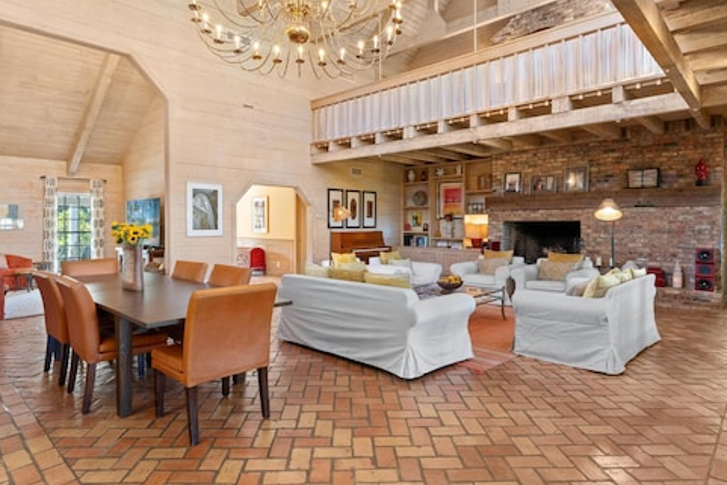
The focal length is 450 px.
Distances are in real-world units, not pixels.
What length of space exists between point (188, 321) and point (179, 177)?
493cm

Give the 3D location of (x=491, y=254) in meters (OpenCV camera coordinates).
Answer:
(2.05, 0.18, 7.29)

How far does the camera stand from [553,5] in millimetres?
9034

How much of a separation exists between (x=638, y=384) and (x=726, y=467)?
46.4 inches

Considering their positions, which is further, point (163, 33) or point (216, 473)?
point (163, 33)

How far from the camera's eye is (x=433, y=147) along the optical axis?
7238 mm

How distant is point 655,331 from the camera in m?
4.81

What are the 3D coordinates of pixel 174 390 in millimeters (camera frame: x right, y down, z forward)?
(-1438, 1118, 3394)

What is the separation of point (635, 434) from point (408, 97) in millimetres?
5775

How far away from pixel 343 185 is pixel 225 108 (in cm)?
303

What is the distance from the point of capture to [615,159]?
24.5 ft

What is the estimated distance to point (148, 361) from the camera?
388cm

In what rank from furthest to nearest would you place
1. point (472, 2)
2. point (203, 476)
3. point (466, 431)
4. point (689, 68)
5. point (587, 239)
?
point (472, 2) → point (587, 239) → point (689, 68) → point (466, 431) → point (203, 476)

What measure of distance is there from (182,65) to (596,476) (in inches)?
281

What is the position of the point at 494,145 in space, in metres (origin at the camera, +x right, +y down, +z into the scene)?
(2.19, -1.64, 7.55)

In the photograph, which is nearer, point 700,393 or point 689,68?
point 700,393

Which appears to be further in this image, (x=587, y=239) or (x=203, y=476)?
(x=587, y=239)

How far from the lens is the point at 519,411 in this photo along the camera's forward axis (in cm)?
304

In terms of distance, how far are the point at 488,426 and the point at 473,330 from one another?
2.47 metres

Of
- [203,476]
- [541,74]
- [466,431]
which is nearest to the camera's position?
[203,476]

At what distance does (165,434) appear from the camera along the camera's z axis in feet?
8.73

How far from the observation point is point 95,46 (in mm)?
5912

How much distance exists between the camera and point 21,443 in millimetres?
2525
